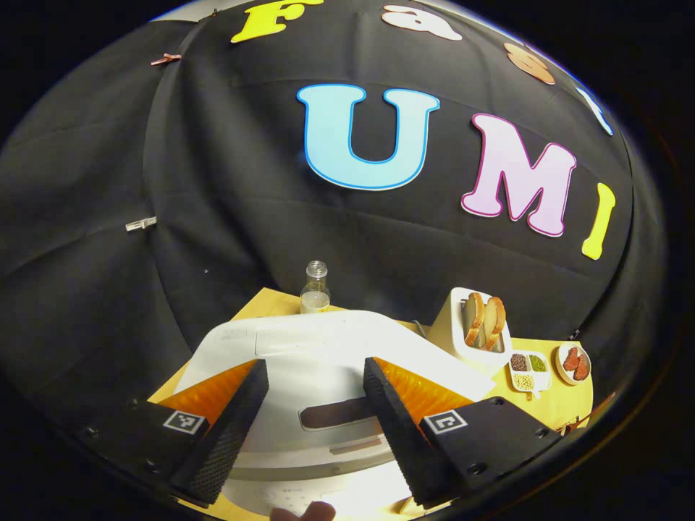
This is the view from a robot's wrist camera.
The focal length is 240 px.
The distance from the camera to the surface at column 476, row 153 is 0.42 m.
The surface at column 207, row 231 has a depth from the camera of 0.61 m.
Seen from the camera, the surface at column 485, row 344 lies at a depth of 0.32 m.
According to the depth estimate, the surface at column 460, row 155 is 0.44 m from the camera.
